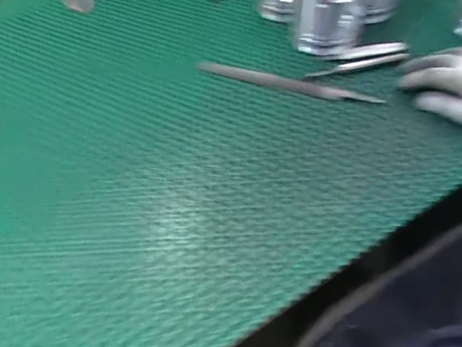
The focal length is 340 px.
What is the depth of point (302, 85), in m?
0.459
